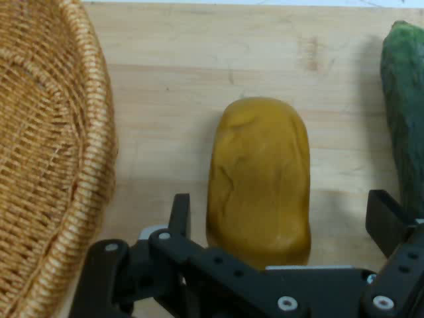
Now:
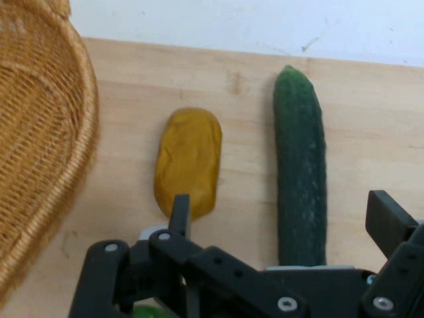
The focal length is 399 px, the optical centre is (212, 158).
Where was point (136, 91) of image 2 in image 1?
[165, 76]
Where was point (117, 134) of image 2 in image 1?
[142, 141]
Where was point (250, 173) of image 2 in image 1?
[346, 191]
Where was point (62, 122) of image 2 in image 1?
[62, 130]
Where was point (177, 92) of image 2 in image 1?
[225, 74]
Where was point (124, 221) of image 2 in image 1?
hidden
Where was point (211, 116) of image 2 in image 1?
[290, 110]
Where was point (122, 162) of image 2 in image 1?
[153, 183]
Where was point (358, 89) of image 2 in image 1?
out of view
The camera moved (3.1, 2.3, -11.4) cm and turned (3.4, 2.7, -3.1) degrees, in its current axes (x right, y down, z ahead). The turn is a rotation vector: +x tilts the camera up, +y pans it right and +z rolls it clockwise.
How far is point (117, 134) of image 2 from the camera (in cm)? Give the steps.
Same point in image 1: (142, 141)
Lens distortion: small
Without the rotation = (142, 141) rotated by (-3.4, -2.7, 3.1) degrees = (123, 160)
Parallax in y = 160 - 134 = 26 px
Pixels from centre = 160 - 158 = 2 px
Depth = (focal length * move down - pixels from centre * move ahead) / parallax = (399 * 2.3 - 2 * (-11.4)) / 26 = (917.7 - (-22.8)) / 26 = 940.5 / 26 = 36.2 cm
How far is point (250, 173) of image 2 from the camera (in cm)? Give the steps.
Same point in image 1: (346, 191)
Lens distortion: small
Without the rotation = (346, 191) rotated by (-3.4, -2.7, 3.1) degrees = (324, 221)
Parallax in x = 324 - 250 = 74 px
Pixels from centre = 324 - 212 = 112 px
Depth = (focal length * move right - pixels from centre * move ahead) / parallax = (399 * 3.1 - 112 * (-11.4)) / 74 = (1236.9 - (-1276.8)) / 74 = 2513.7 / 74 = 34.0 cm
